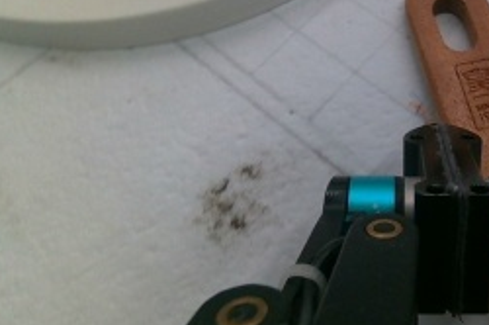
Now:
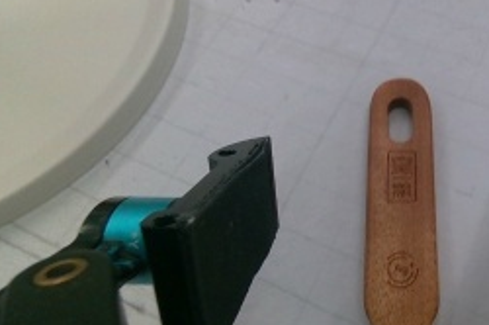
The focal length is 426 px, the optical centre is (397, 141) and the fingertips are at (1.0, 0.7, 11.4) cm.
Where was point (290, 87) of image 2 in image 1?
out of view
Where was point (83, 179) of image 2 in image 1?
[286, 6]
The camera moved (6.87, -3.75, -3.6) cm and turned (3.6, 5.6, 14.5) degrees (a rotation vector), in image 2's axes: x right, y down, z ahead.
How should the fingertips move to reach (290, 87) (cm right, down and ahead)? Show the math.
Match in image 1: out of view, so can't triangulate
Depth ~ 18.5 cm
Right of the camera = (x - centre x) * depth / focal length = (290 - 397) * 18.5 / 426 = -4.6 cm
Down from the camera = (y - centre y) * depth / focal length = (87 - 141) * 18.5 / 426 = -2.3 cm
Offset = (right, down, depth) - fingertips = (-4.6, -2.3, 18.5) - (1.0, 0.7, 11.4) = (-5.6, -3.0, 7.1) cm
Is that point where the fingertips would close? no
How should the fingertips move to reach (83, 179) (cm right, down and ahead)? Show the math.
Match in image 1: (286, 6)
Lens distortion: small
Corrected for the turn = (286, 6) rotated by (-3.6, -5.6, -14.5) degrees = (215, 68)
Parallax in x = 215 - 83 = 132 px
Pixels from centre = 215 - 397 = -182 px
Depth = (focal length * move right - pixels from centre * move ahead) / parallax = (426 * 6.87 - (-182) * (-3.6)) / 132 = (2926.62 - 655.2) / 132 = 2271.42 / 132 = 17.2 cm
Right of the camera ~ -12.8 cm
Down from the camera ~ 1.6 cm
Offset = (right, down, depth) - fingertips = (-12.8, 1.6, 17.2) - (1.0, 0.7, 11.4) = (-13.8, 0.9, 5.8) cm
Is that point where the fingertips would close? no
